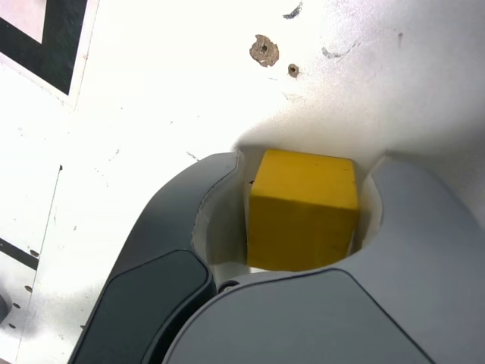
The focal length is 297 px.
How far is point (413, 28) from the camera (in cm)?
10.5
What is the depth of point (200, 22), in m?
0.122
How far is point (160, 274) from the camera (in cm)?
7.0
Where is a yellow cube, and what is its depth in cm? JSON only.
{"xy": [302, 212], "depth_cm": 11.1}
